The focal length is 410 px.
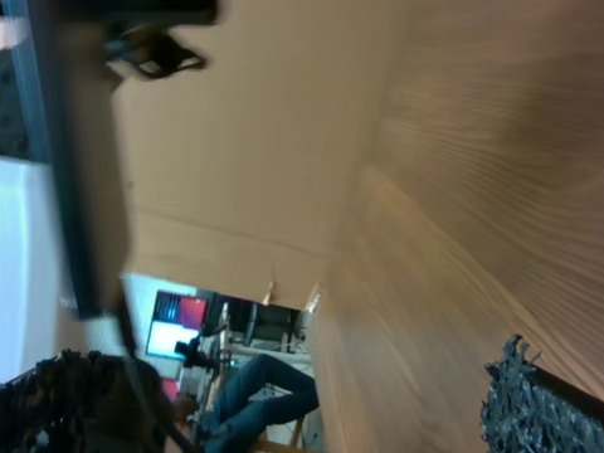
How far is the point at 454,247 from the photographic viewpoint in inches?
17.36

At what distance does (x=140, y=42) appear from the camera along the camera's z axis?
25.5 cm

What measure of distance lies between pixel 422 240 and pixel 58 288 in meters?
0.39

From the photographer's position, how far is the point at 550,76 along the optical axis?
1.199ft

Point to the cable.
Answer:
(127, 339)

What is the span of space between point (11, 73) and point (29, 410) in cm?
22.9

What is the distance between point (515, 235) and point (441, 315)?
12.2cm

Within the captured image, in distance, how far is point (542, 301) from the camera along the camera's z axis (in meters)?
0.32

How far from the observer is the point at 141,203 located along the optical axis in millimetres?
887

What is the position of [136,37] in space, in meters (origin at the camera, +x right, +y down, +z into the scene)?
(-0.101, -0.116, 0.246)

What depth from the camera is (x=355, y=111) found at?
2.682ft

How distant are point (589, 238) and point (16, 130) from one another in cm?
38.2

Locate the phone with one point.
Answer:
(74,164)

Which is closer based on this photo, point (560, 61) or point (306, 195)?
point (560, 61)

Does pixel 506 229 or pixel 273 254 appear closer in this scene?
pixel 506 229

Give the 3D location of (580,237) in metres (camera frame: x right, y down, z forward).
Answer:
(0.205, 0.008, 0.300)

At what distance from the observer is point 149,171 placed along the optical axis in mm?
855

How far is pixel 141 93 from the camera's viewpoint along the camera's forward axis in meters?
0.79

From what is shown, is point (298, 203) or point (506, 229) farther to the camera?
point (298, 203)
